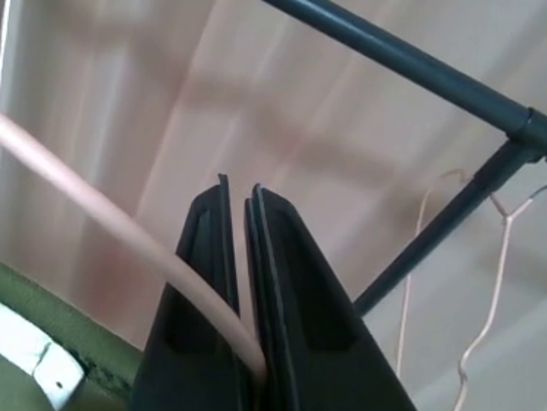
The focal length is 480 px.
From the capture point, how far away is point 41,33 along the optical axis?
26.10 inches

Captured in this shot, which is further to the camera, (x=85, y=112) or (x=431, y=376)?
(x=431, y=376)

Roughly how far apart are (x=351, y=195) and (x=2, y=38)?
0.589 m

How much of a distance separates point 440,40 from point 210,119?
1.063 feet

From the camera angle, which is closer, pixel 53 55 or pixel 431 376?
pixel 53 55

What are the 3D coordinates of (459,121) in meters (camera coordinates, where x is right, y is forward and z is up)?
(0.247, 0.688, 0.113)

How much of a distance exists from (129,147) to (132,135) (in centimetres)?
2.5

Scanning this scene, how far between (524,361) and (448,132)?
0.553 metres

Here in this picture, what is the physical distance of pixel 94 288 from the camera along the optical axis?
3.319 feet

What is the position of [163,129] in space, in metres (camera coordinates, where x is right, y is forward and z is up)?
(-0.174, 0.744, 0.119)

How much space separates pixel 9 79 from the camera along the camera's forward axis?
714 millimetres

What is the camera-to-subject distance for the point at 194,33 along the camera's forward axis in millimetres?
643

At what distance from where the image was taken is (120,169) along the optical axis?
802 mm

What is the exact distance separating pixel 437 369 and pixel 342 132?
0.617m

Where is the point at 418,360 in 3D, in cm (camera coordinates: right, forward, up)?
(30.2, 104.3, -32.8)

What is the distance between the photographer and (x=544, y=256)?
0.834 m

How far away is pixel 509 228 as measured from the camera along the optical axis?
31.68 inches

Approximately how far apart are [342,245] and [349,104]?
263mm

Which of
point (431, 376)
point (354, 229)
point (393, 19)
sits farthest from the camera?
point (431, 376)

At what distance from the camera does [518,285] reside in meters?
0.876

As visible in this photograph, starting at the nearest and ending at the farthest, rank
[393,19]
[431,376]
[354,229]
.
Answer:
1. [393,19]
2. [354,229]
3. [431,376]

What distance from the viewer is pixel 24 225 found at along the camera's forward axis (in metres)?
0.909
